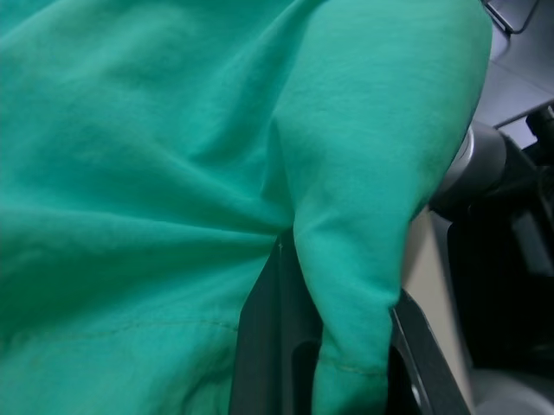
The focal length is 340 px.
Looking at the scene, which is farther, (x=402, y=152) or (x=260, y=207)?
(x=260, y=207)

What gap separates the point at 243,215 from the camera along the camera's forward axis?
3.59 inches

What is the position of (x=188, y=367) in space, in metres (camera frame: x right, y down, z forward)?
(-0.018, 0.034, 0.070)

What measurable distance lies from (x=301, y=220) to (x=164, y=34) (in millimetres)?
67

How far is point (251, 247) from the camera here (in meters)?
0.091

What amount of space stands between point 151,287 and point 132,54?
0.201 ft

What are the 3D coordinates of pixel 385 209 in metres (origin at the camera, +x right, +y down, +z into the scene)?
(0.020, 0.001, 0.061)

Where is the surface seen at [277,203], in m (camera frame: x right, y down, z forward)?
(0.000, -0.001, 0.092)

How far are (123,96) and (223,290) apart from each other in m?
0.055

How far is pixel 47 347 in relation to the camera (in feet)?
0.244

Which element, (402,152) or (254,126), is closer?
(402,152)

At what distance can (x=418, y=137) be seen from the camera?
0.221ft

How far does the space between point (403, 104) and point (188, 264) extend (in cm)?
6.2

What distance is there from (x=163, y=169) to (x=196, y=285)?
31 mm

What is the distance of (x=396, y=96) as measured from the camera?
0.070 m

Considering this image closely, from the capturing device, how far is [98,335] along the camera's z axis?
0.248 ft

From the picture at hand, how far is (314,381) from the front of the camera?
0.056 metres

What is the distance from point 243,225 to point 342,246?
0.121 feet

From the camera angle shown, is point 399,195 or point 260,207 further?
point 260,207

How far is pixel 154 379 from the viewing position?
68mm

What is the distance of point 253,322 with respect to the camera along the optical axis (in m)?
0.061
